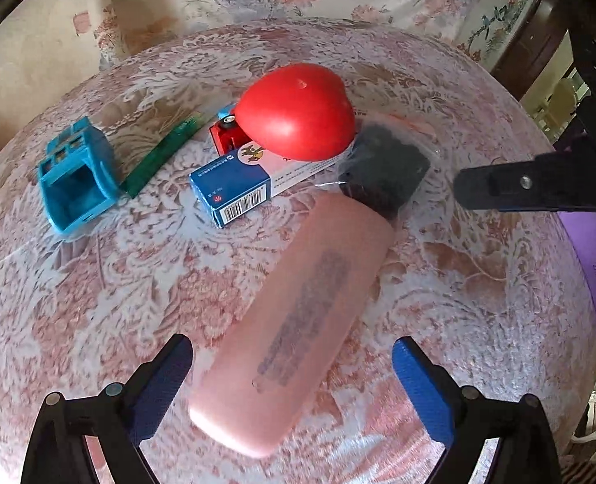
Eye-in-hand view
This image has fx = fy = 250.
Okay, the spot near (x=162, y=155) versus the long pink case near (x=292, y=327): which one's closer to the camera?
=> The long pink case.
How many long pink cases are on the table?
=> There is one long pink case on the table.
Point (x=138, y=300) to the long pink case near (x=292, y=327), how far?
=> About 97 mm.
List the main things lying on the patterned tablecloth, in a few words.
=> Pink case, red rounded object, small box with a barcode, red toy, blue plastic toy, green stick-like object, black item in clear plastic
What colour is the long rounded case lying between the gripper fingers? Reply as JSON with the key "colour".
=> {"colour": "pink"}
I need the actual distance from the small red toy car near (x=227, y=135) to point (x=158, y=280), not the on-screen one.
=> About 99 mm.
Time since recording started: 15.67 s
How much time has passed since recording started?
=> 15.67 s have passed since recording started.
